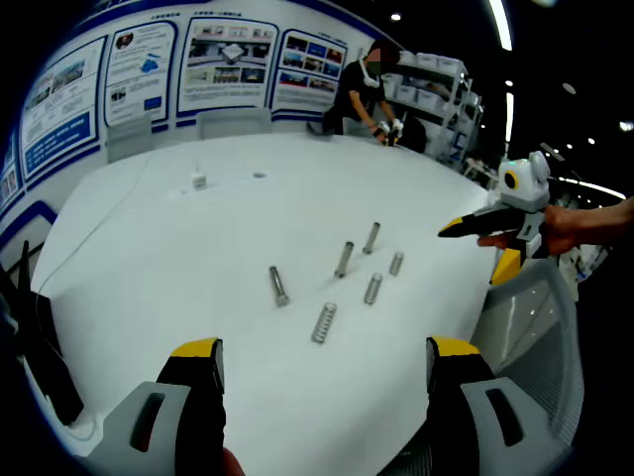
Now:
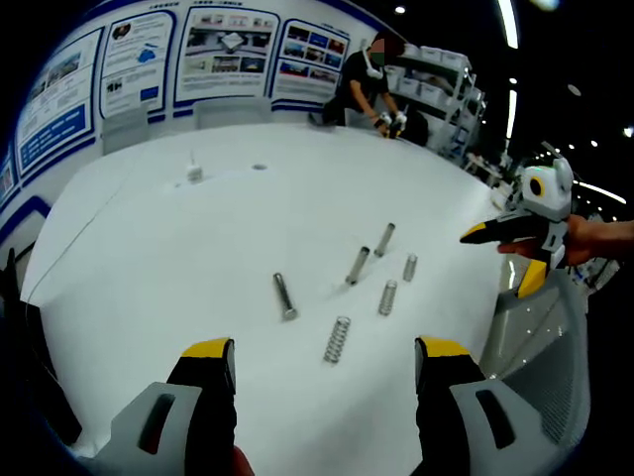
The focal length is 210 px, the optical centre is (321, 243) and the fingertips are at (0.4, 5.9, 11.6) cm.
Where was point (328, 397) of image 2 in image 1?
[314, 373]
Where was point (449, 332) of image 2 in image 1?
[434, 321]
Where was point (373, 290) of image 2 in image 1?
[360, 282]
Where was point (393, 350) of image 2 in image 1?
[376, 333]
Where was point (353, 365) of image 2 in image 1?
[338, 346]
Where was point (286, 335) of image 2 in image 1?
[278, 321]
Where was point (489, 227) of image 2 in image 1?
[466, 221]
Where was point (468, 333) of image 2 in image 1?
[454, 323]
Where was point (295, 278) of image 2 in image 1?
[288, 272]
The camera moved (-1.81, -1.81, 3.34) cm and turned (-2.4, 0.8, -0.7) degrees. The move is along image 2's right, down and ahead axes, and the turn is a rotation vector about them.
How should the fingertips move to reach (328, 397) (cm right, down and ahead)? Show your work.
In image 1: (314, 373)
Lens distortion: too large to triangulate
Depth by eye ~ 15.9 cm
Right of the camera ~ 0.7 cm
Down from the camera ~ 14.5 cm
From the fingertips = (right, down, depth) - fingertips = (0.7, 14.5, 15.9) - (0.4, 5.9, 11.6) = (0.3, 8.6, 4.3) cm
Would the fingertips close on that exact spot? no
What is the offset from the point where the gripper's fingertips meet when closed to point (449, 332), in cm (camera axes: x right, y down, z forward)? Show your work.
In image 1: (434, 321)
Lens distortion: too large to triangulate
Depth by eye ~ 23.3 cm
Right of the camera ~ 17.7 cm
Down from the camera ~ 12.4 cm
From the fingertips = (right, down, depth) - fingertips = (17.7, 12.4, 23.3) - (0.4, 5.9, 11.6) = (17.3, 6.5, 11.7) cm
Would the fingertips close on that exact spot? no
